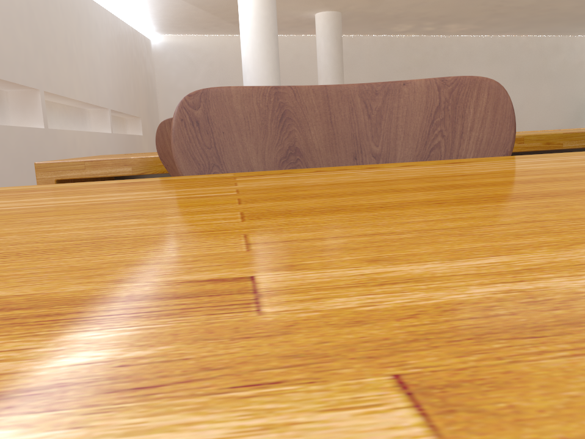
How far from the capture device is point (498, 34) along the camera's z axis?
419 inches

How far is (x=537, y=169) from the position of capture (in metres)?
0.32

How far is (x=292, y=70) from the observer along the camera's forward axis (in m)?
10.4

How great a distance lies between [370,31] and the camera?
1015 cm

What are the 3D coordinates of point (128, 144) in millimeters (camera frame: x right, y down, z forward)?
(-2079, -949, 6872)

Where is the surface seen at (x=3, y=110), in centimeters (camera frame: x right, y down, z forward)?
(-193, -72, 361)

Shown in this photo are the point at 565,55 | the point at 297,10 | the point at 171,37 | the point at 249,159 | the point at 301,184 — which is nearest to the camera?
the point at 301,184

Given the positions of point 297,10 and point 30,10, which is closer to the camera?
point 30,10

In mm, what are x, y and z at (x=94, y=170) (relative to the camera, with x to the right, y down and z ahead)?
(-521, -130, 1428)

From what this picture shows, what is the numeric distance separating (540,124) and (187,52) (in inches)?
284

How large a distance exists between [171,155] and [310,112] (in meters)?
0.66

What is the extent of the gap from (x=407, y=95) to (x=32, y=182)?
335cm

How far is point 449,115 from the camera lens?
623 mm

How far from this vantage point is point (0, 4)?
10.4ft

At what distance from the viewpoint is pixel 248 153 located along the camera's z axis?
0.60m

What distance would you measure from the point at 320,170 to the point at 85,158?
1417 millimetres

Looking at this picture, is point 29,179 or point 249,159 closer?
point 249,159

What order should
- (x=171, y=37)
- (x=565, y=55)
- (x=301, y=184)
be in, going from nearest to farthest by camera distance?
(x=301, y=184), (x=171, y=37), (x=565, y=55)

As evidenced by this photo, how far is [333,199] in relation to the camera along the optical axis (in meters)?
0.23

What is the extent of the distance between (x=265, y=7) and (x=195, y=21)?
3.41m

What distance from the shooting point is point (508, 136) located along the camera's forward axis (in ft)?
2.04

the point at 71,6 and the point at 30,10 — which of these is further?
the point at 71,6

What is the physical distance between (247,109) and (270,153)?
0.18 feet
